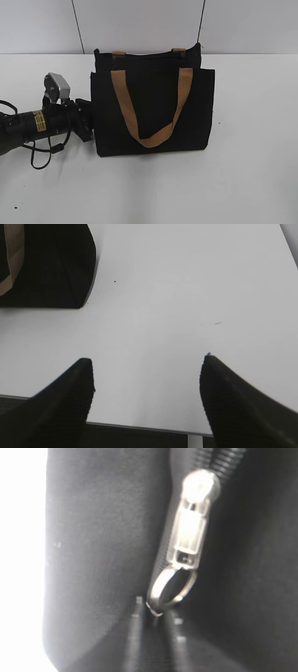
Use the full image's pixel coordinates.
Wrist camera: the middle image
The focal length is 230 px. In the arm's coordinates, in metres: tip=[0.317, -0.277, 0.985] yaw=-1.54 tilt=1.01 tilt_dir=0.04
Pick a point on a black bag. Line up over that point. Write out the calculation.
Black bag: at (51, 266)
Spot straight below the gripper: (148, 438)
Gap right in the image ≈ -0.148 m
Gap up in the image ≈ 0.239 m
Image right, in the arm's axes = (cos(yaw), sin(yaw)) = (cos(-1.54), sin(-1.54)) = (0.031, -1.000)
Image up, in the arm's axes = (-sin(yaw), cos(yaw)) = (1.000, 0.031)
Move = gap right × image right + gap up × image up = -0.148 × (0.031, -1.000) + 0.239 × (1.000, 0.031) = (0.234, 0.155) m
New position = tip + move = (0.317, -0.277) + (0.234, 0.155) = (0.551, -0.122) m
Length of the move = √(0.234² + 0.155²) = 0.281 m
Lined up before the move (within 0.02 m)? 0.281 ≥ 0.02, so no
